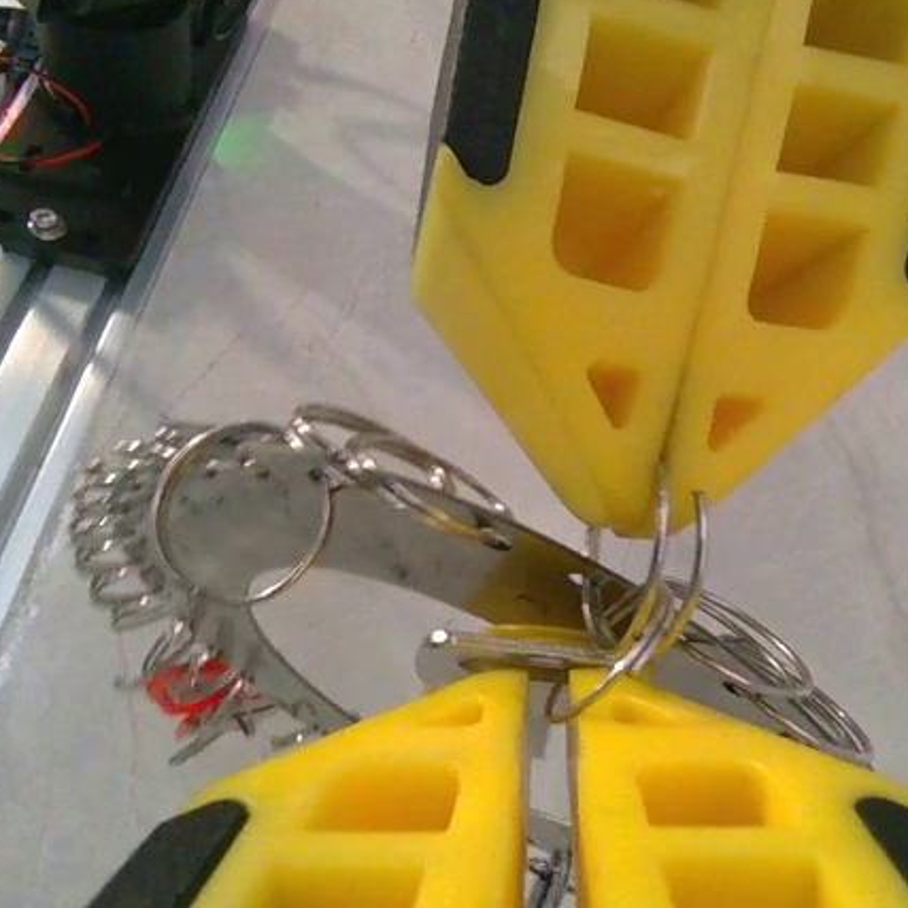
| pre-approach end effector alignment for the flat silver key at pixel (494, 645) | left: 0.007 metres, then up: 0.001 metres |
